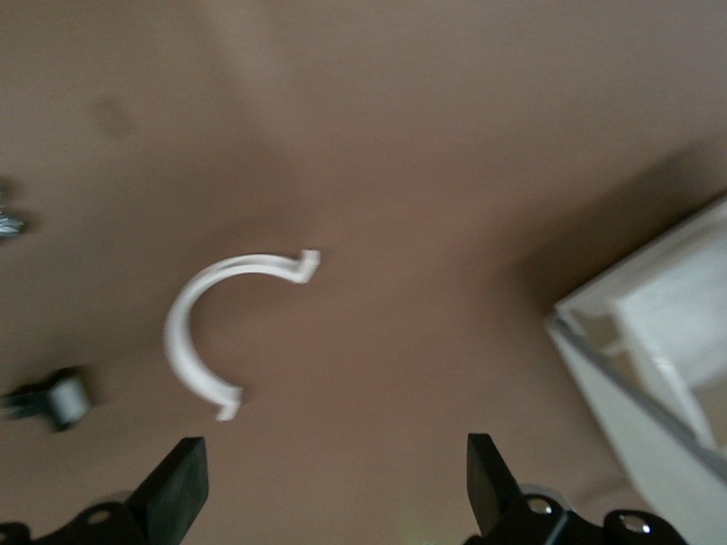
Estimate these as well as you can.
How far to go forward till I'm level with the white curved clip (m)? Leave out the unit.
Answer: 0.263
Exercise: find the lateral displacement from the fingertips to the white curved clip. (in m) Leave out the unit. Count right as positive.
Answer: -0.164
